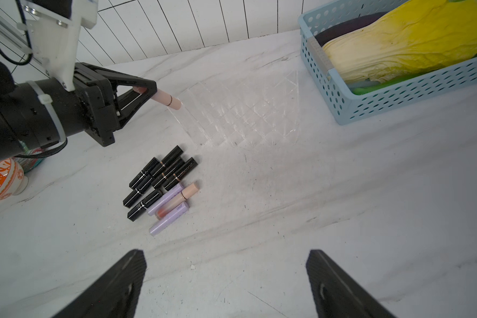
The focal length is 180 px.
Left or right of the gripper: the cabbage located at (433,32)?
right
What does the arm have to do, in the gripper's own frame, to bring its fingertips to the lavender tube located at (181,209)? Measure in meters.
left by 0.08 meters, down by 0.15 meters, forward by 0.20 meters
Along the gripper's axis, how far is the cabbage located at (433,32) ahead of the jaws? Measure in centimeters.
25 centimeters
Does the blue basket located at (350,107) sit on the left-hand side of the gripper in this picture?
no
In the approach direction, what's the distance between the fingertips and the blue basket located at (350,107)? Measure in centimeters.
22 centimeters
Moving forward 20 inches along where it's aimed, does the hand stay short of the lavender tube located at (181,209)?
no
